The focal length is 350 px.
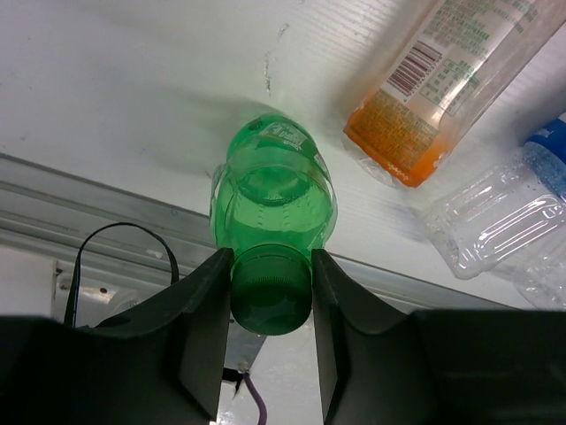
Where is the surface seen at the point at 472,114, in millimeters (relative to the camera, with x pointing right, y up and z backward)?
(104, 57, -191)

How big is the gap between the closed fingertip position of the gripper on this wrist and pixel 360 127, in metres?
0.104

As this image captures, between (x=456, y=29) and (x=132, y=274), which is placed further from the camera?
(x=132, y=274)

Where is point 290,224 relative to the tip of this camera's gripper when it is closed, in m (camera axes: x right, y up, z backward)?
(0.008, 0.013, -0.009)

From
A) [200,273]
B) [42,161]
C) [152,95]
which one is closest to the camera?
[200,273]

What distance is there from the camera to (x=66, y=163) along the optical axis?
0.848 ft

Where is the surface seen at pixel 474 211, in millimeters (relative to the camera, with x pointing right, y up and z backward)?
(157, 5, -285)

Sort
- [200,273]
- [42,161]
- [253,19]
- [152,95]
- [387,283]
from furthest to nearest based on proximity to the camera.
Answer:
[387,283]
[42,161]
[152,95]
[253,19]
[200,273]

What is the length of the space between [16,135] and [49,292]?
14.7 cm

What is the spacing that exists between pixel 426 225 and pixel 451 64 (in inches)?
5.80

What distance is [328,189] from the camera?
18.2 centimetres

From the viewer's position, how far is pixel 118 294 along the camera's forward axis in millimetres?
306

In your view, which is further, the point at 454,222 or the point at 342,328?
the point at 454,222

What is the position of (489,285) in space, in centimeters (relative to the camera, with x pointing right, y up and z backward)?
(19.9, -6.7, -33.4)

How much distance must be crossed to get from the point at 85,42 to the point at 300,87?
14.1 centimetres

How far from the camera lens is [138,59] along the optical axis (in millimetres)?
224

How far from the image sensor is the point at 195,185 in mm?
271

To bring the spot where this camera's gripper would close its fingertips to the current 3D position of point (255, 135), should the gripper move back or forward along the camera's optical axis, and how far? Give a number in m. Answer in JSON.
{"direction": "forward", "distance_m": 0.059}

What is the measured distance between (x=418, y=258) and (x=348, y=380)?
271 millimetres

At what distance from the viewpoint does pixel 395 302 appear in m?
0.343

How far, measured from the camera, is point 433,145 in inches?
7.59

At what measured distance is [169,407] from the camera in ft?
0.239

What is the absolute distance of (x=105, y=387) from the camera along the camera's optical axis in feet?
0.164

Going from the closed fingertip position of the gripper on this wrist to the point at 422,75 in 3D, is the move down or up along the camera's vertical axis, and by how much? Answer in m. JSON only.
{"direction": "up", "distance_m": 0.093}

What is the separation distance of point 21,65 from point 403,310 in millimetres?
373

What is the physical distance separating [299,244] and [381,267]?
0.183m

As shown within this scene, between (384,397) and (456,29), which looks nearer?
(384,397)
